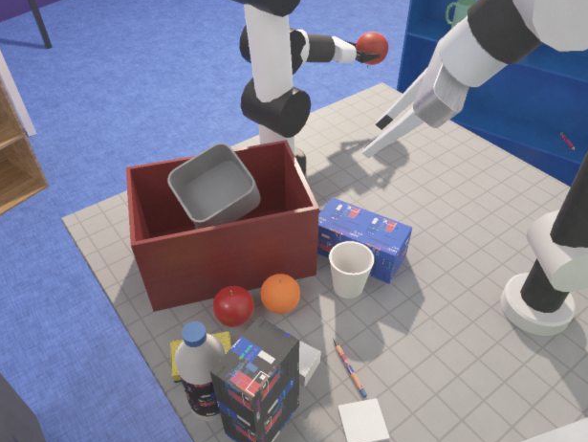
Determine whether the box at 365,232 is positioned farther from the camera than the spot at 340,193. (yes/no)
no
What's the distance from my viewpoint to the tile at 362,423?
approximately 71.6 centimetres
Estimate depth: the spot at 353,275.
approximately 82.0 centimetres
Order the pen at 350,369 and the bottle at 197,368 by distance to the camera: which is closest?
the bottle
